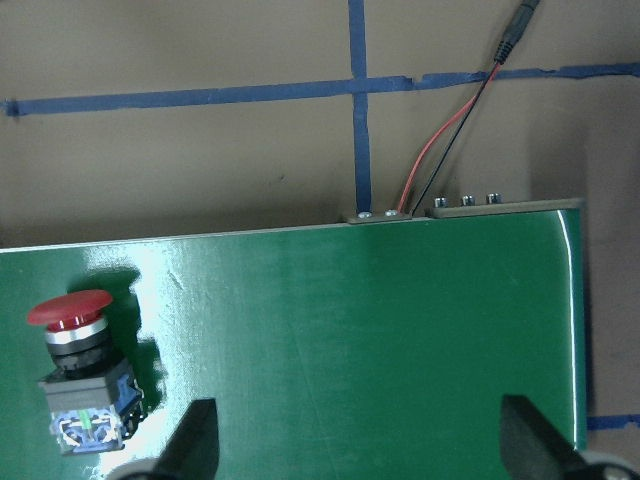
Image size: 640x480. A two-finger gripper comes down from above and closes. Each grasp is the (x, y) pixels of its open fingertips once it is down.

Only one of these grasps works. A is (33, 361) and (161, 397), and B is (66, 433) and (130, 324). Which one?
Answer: A

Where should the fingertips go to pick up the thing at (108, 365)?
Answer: [[35, 375], [147, 366]]

